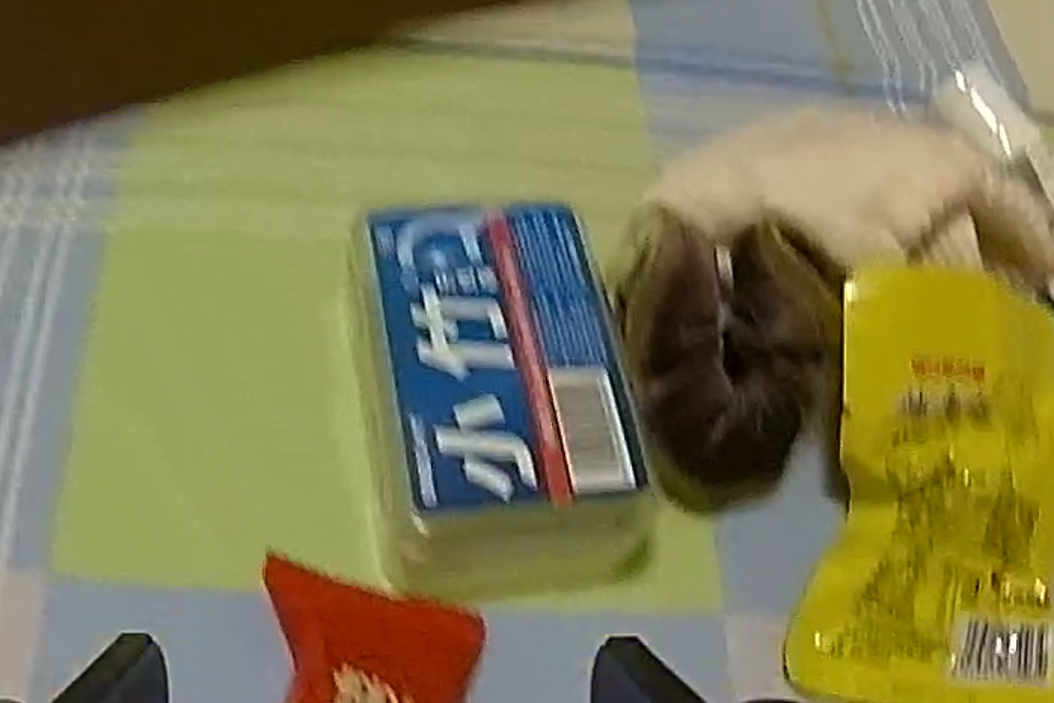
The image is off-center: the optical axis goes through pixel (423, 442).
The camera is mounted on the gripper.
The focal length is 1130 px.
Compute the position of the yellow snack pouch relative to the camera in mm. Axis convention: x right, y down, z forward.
127, 26, 233

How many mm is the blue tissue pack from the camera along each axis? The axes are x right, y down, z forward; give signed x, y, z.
26, -3, 230

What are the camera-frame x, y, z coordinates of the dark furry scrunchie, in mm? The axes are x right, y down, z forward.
71, -4, 233

